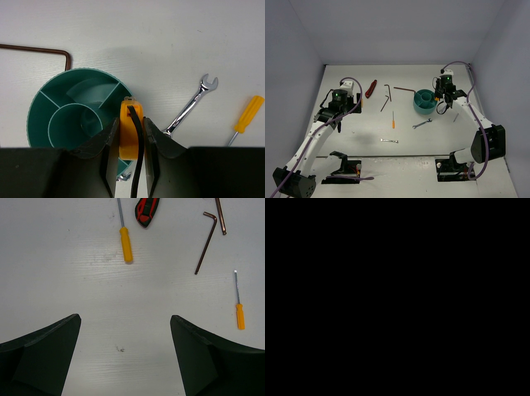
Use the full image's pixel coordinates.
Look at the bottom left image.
Give the distance from the end effector fingertips to the orange screwdriver at (125, 243). A rough figure will do.
Looks like 21 cm.
